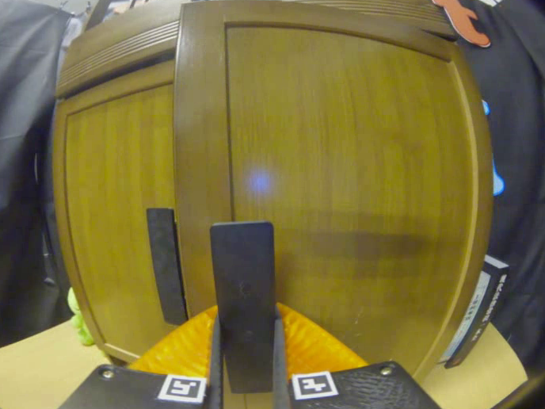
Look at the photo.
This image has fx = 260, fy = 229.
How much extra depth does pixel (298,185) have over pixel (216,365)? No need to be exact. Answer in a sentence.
Pixel (298,185) is farther by 7 centimeters.
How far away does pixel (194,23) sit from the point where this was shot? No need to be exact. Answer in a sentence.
Pixel (194,23) sits about 14 centimeters away.
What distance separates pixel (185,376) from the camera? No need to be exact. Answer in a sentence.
The camera is 7 centimeters from pixel (185,376).
